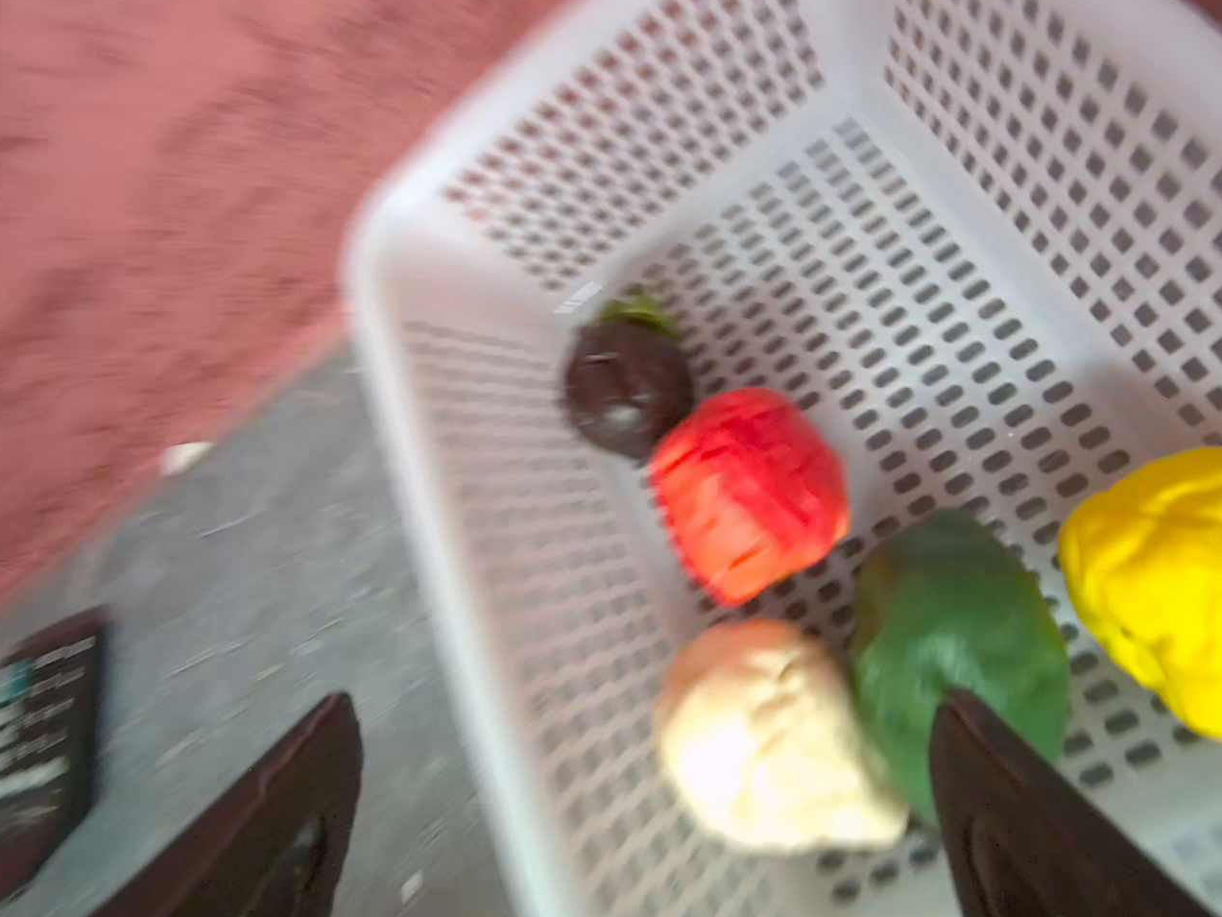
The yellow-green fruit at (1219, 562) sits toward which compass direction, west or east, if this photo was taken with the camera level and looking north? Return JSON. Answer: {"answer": "east"}
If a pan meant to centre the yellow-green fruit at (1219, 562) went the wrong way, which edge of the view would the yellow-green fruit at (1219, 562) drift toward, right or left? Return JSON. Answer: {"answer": "right"}
